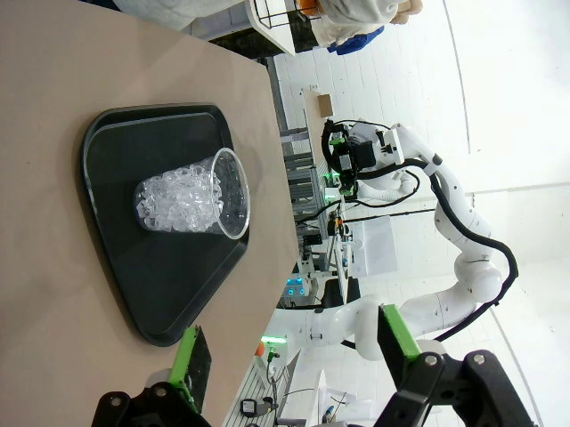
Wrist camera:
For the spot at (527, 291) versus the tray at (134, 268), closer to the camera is the tray at (134, 268).
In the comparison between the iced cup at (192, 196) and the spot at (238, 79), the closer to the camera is the iced cup at (192, 196).
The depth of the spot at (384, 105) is 3.76 m.
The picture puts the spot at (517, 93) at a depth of 3.05 m.
